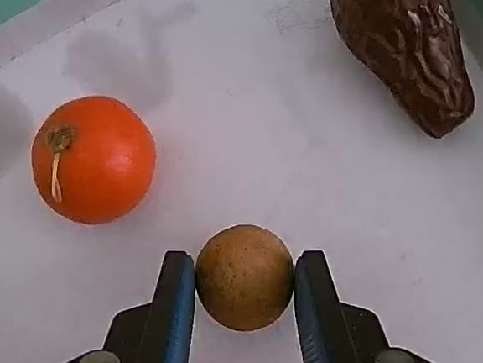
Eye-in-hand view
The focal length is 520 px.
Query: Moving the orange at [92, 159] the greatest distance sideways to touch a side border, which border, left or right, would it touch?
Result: right
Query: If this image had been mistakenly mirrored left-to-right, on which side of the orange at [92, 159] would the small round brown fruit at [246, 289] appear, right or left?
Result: left
